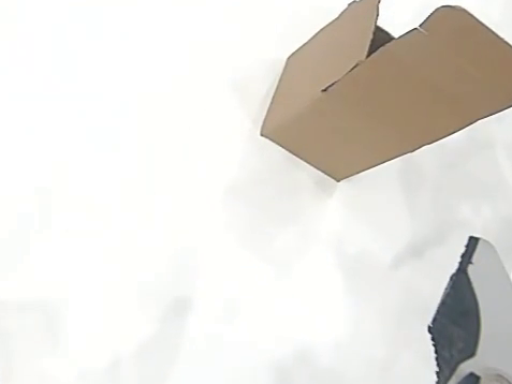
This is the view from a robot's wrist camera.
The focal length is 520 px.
**Question:** What would you say the width of the cardboard is? No need to be exact.
**Answer:** 108 mm

**Question:** What's the camera's distance to the cardboard? No need to be exact.
**Answer:** 330 mm

